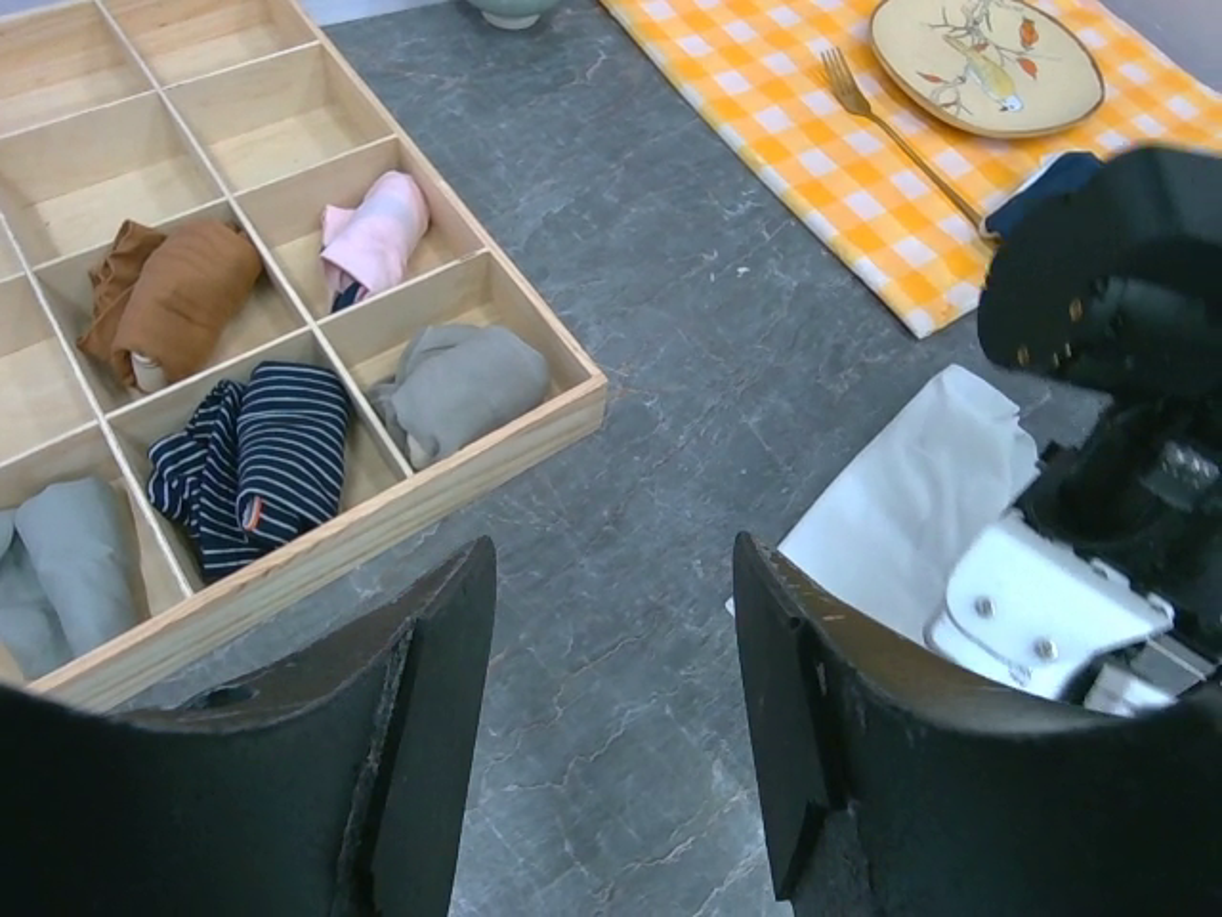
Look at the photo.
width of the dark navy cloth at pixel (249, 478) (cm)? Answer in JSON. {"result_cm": 9.9}
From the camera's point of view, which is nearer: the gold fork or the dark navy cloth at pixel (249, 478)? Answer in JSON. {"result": "dark navy cloth"}
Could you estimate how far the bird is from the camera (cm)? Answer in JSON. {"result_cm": 63.1}
